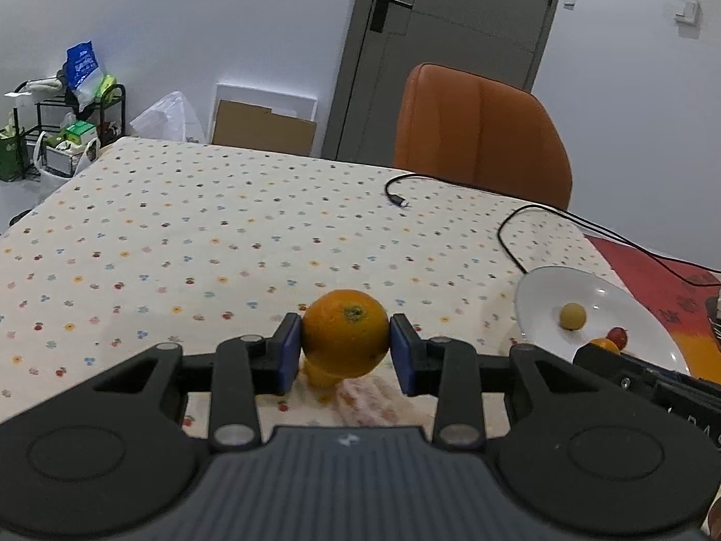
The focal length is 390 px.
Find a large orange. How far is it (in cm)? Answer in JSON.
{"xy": [344, 325], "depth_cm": 13.1}
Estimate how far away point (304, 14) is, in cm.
143.9
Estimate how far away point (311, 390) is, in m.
0.224
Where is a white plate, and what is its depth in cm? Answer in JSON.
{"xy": [545, 288], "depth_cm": 32.5}
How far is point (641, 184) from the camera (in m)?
0.916
